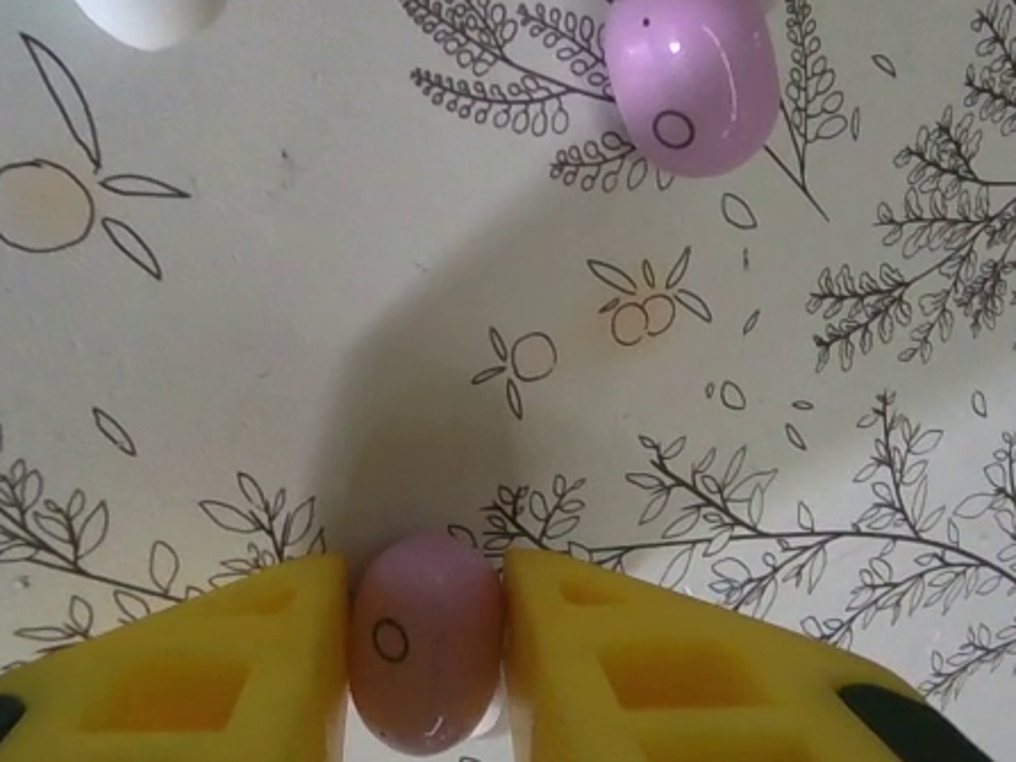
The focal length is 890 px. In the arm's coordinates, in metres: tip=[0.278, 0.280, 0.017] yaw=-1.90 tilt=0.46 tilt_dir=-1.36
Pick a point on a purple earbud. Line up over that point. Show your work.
Purple earbud: at (687, 32)
Where the gripper would land: (429, 597)
Gap right in the image: about 0.022 m
Gap up in the image: about 0.057 m
Image right, in the arm's axes = (cos(yaw), sin(yaw)) = (cos(-1.90), sin(-1.90)) = (-0.323, -0.946)
Image up, in the arm's axes = (-sin(yaw), cos(yaw)) = (0.946, -0.323)
Move = gap right * image right + gap up * image up = 0.022 * (-0.323, -0.946) + 0.057 * (0.946, -0.323) = (0.047, -0.039) m
Goal = tip + move = (0.278, 0.280) + (0.047, -0.039) = (0.325, 0.241) m
Length of the move = sqrt(0.047^2 + (-0.039)^2) = 0.061 m
Lined up to begin with (within 0.02 m)? 0.061 >= 0.02, so no
